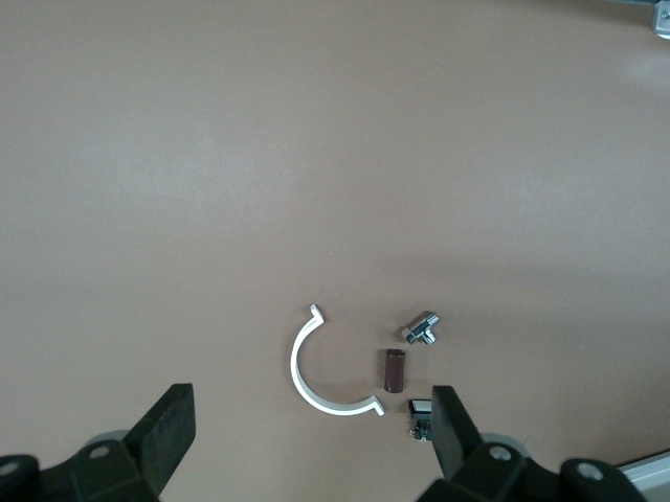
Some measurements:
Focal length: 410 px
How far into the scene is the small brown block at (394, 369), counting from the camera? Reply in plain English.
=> The small brown block at (394, 369) is at a depth of 24.4 in.
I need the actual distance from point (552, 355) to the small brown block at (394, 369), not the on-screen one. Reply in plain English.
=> Between point (552, 355) and the small brown block at (394, 369), the distance is 10.1 in.
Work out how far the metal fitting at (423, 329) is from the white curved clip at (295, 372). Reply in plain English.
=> The vector from the metal fitting at (423, 329) to the white curved clip at (295, 372) has a length of 8.0 in.
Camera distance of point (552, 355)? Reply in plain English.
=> The camera depth at point (552, 355) is 25.2 in.
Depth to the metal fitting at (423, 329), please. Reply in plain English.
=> The camera depth at the metal fitting at (423, 329) is 24.1 in.
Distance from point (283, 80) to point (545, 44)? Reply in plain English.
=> Taking depth into account, point (545, 44) and point (283, 80) are 15.3 in apart.
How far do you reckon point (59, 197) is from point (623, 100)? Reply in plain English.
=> The 3D distance between point (59, 197) and point (623, 100) comes to 33.7 in.
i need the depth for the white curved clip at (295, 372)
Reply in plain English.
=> The camera sees the white curved clip at (295, 372) at a depth of 24.2 in.
